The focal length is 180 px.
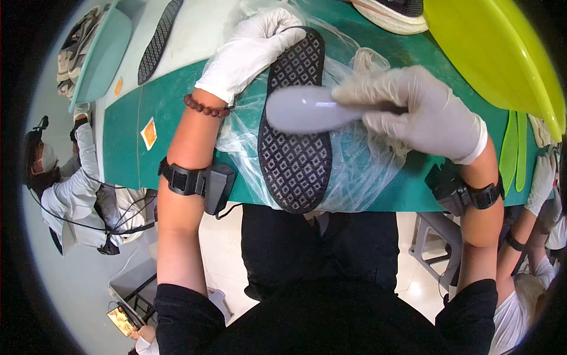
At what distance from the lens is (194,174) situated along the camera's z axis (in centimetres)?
20.3

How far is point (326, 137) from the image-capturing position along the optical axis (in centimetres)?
21.1

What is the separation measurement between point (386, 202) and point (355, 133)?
0.100 meters

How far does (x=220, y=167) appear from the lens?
0.686ft

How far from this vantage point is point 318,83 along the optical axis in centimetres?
20.1

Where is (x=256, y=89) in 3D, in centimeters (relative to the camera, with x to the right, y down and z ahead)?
(-5.5, -11.4, 21.6)

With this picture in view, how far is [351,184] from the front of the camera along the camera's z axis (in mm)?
220

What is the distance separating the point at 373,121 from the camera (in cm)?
16.1

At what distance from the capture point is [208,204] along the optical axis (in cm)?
21.5

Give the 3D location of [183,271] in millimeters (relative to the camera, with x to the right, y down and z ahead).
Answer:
(-152, 127, 179)

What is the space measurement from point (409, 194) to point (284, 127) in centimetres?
18.5

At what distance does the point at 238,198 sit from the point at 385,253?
344 millimetres

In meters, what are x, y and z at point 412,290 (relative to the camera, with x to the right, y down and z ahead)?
(0.891, 0.893, 0.985)

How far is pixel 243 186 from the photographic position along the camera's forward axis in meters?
0.243

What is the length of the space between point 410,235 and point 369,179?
1028 millimetres

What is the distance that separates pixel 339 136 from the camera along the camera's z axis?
0.688ft
